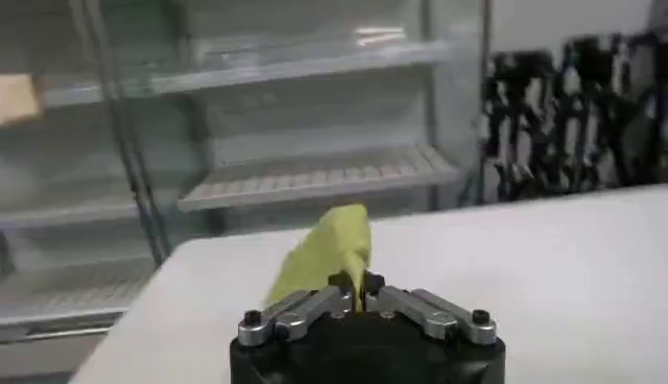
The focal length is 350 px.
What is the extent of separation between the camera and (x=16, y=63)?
1251 mm

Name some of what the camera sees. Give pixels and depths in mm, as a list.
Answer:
- T-shirt (326, 254): 225 mm

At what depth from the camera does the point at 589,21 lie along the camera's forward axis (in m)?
1.512

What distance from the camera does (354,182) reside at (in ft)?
3.544

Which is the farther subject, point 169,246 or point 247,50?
point 247,50

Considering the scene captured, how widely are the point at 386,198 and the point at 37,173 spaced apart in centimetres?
141.8

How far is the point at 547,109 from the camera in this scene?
104.9cm

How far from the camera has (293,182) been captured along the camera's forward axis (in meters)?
1.144

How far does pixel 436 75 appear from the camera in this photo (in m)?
1.238

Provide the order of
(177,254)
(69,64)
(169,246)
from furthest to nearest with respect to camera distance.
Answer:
(69,64), (169,246), (177,254)

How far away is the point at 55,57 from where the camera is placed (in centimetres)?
124.9

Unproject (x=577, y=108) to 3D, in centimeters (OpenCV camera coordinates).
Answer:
(85.4, -31.1, 120.1)

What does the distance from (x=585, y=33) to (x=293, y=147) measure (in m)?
1.396

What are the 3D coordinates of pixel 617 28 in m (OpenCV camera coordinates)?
(1.265, -0.752, 1.534)

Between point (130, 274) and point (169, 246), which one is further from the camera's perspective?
point (130, 274)

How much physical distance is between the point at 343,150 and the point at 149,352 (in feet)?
3.703

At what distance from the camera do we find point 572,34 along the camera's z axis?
60.09 inches

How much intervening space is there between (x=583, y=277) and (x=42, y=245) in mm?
1847
